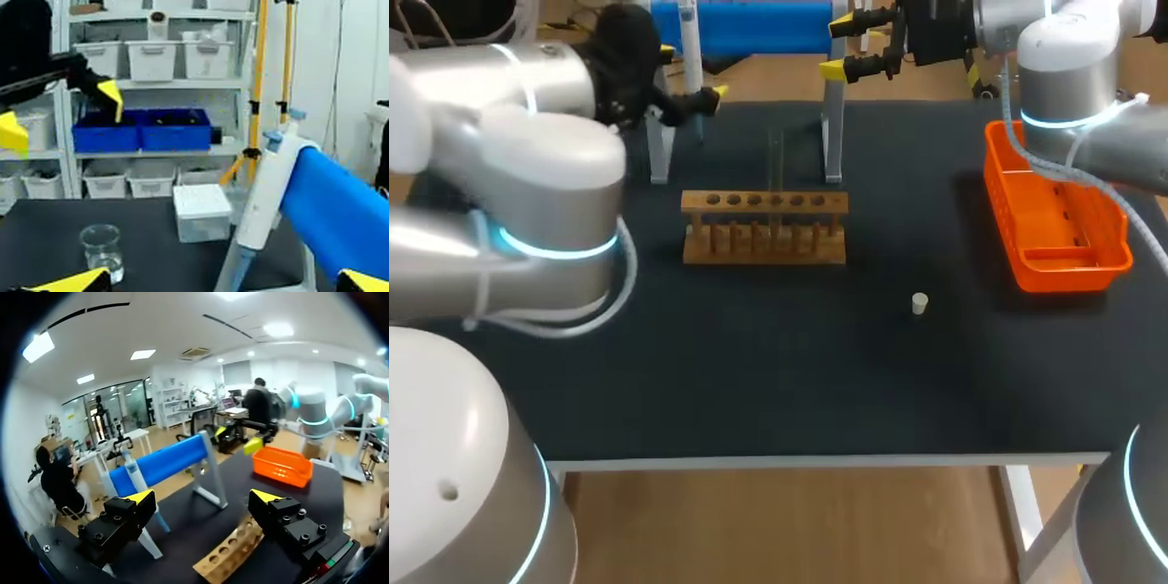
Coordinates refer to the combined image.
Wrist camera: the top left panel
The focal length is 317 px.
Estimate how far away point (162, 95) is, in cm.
234.3
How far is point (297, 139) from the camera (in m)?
0.288
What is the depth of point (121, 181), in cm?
196.6
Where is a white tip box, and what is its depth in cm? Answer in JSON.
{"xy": [200, 213], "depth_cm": 58.9}
